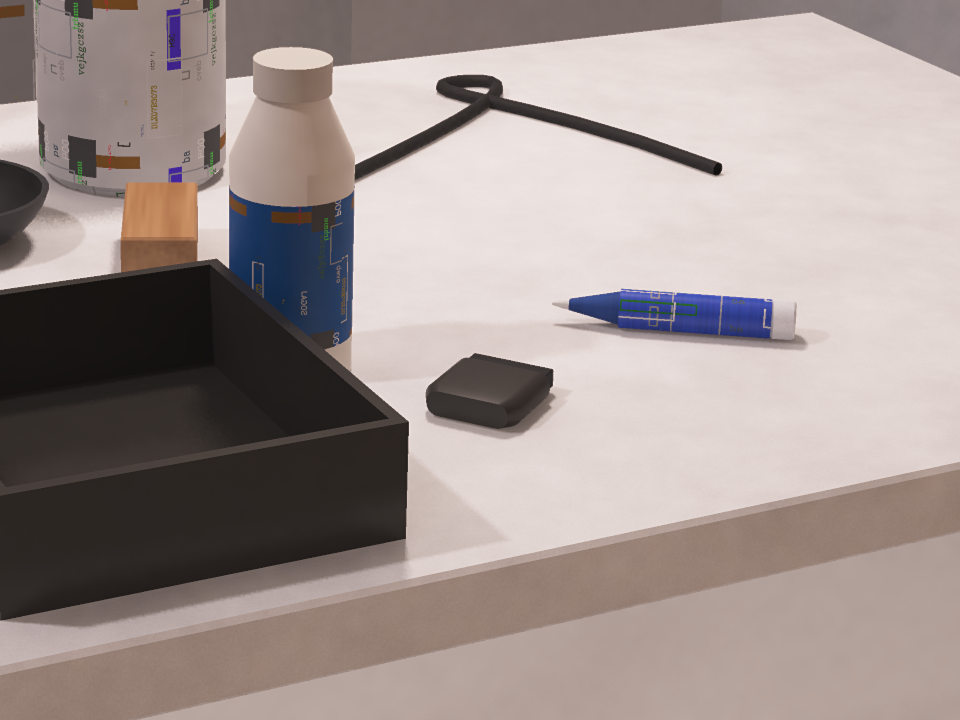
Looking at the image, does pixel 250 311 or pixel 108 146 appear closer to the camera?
pixel 250 311

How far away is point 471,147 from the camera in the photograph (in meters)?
1.29

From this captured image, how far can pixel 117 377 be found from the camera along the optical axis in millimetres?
1005

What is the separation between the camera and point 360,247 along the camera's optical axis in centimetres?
115.6

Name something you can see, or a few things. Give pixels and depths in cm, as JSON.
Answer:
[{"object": "bottle", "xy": [296, 198], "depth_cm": 97.9}]

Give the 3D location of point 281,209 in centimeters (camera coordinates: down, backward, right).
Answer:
(-5.7, -98.0, -7.5)

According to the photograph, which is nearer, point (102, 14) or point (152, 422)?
point (152, 422)

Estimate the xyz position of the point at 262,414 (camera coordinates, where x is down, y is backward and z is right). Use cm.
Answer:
(2.0, -97.8, -8.1)

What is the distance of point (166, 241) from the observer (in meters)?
1.08

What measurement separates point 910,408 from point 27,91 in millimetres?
2598

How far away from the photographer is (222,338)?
100.6cm

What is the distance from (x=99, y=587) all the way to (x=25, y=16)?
2.68 meters

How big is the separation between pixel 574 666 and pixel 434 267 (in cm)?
121.3

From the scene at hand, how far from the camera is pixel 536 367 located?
39.82 inches

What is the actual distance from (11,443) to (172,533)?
0.12 metres

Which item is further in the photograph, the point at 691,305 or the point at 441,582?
the point at 691,305

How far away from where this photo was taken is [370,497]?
88.0 centimetres

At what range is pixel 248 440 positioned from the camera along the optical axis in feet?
3.14
